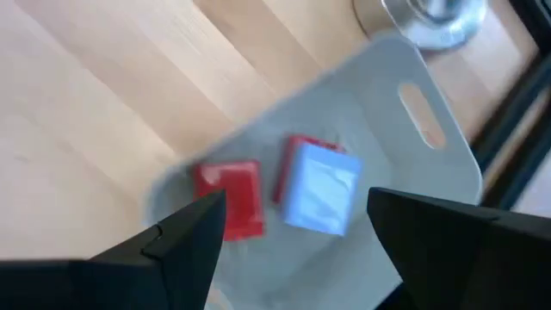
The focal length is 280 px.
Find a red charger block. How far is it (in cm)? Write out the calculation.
Position in the image: (234, 176)
Edge pixels: (225, 162), (232, 240)
Apparent size = sqrt((232 - 225)^2 + (240 - 162)^2) = 78 px
Actual size: about 5.4 cm
Depth = focal length * actual size / apparent size = 280 * 5.4 / 78 = 19.4 cm
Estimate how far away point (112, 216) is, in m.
0.203
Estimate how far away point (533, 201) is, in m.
0.308
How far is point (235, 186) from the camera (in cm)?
19.4
